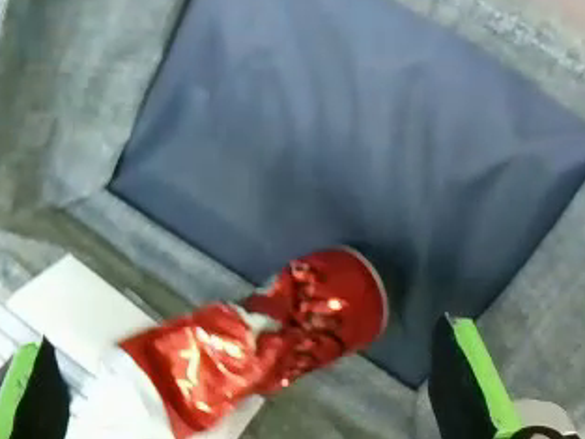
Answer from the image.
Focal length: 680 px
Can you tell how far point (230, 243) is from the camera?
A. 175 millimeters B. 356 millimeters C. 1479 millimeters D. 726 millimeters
B
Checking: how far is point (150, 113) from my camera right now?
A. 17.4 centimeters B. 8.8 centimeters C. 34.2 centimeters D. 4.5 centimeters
C
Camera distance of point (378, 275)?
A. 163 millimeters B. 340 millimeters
B
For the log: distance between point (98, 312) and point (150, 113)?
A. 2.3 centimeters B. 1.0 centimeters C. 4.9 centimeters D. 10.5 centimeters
D
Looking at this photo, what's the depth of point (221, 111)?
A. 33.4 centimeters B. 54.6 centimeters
A
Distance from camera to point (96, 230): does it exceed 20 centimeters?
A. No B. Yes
B
